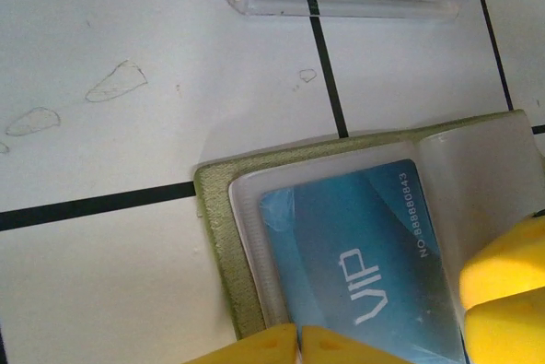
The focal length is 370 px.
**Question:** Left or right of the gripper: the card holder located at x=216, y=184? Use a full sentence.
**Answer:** Horizontally, the card holder located at x=216, y=184 is offset from the gripper to the left.

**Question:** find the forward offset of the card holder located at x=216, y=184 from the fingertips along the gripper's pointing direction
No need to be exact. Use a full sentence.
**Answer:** In the gripper's forward direction, the gap from the tips to the card holder located at x=216, y=184 measures 0.02 m.

